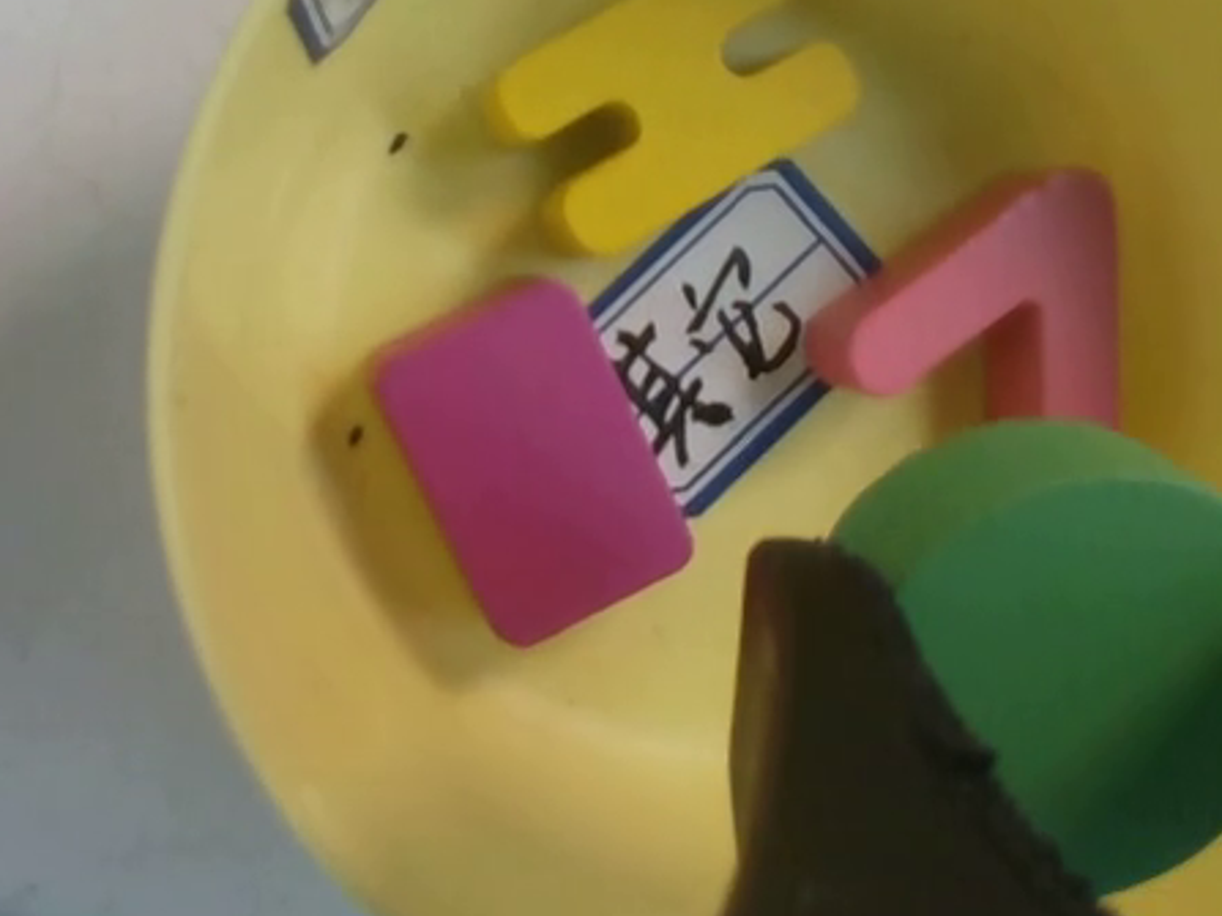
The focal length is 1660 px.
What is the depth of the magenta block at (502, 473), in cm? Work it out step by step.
Actual size ≈ 2.3 cm
Opposite edges: (432, 509), (630, 410)
Size in pixels = sqrt((630 - 432)^2 + (509 - 410)^2) = 221 px
Depth = focal length * actual size / size in pixels = 1660 * 2.3 / 221 = 17.3 cm
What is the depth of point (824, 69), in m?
0.18
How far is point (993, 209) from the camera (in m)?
0.18
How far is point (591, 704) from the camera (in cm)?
18.6
